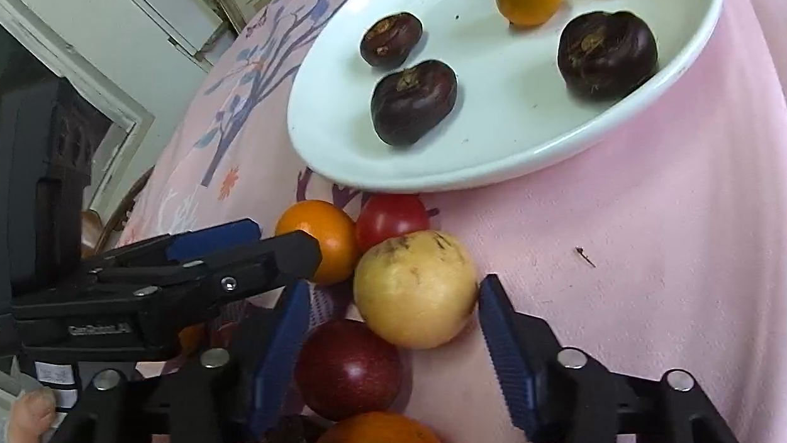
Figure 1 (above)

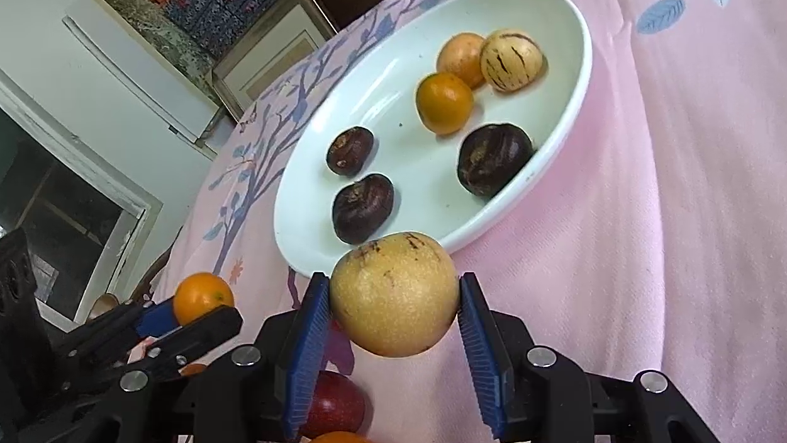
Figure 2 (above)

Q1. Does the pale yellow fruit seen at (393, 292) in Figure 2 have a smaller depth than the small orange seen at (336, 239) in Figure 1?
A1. yep

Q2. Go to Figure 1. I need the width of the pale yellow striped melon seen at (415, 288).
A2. ~4 centimetres

